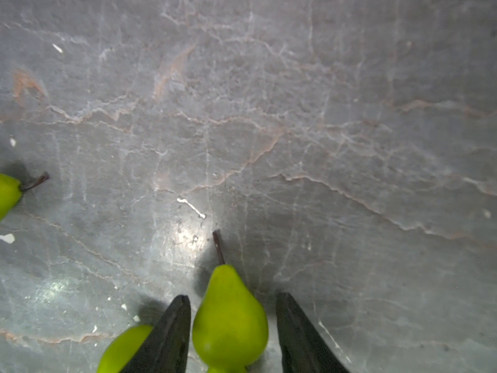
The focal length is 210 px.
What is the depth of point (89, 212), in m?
0.109
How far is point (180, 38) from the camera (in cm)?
8.6
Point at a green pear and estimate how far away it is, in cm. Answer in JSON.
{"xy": [229, 338], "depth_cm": 7.6}
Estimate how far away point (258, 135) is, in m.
0.087
